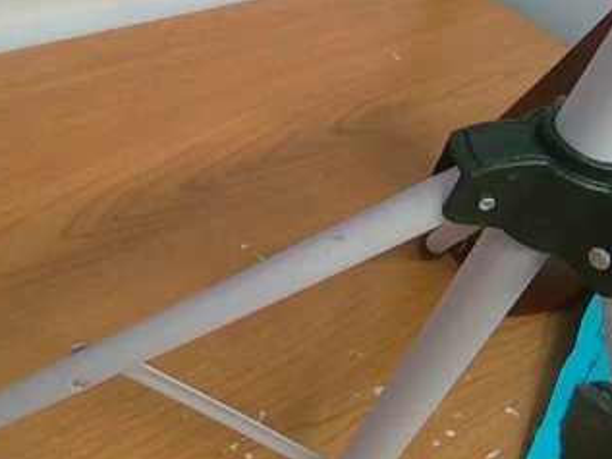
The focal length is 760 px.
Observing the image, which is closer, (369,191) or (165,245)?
(165,245)

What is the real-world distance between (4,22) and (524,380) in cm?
45.5

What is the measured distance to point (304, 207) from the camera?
0.546 m

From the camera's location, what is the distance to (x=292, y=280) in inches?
8.83

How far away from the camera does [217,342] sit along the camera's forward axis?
0.445 meters

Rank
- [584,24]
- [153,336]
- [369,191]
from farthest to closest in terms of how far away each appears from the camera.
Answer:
1. [584,24]
2. [369,191]
3. [153,336]

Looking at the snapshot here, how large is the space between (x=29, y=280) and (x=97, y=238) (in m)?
0.054

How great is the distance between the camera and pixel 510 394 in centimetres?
48.3

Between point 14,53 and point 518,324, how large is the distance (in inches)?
16.78

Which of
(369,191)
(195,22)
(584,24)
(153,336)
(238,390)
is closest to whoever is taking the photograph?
(153,336)

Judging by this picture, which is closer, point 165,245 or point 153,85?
point 165,245

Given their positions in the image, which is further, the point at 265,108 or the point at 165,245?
the point at 265,108

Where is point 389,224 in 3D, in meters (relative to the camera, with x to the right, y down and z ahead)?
(0.022, -0.002, 0.214)

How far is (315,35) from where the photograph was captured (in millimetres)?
716

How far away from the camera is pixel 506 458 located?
0.452 metres

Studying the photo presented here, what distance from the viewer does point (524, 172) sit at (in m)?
0.203

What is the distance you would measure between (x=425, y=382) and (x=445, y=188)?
0.093 meters

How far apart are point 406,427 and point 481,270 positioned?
86mm

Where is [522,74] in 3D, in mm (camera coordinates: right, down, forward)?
(208, -152, 762)

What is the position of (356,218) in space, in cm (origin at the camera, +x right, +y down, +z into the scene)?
(1.4, -0.3, 21.9)

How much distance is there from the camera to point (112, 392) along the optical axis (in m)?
0.404

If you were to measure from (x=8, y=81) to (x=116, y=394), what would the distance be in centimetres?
28.0

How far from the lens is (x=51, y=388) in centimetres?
26.3
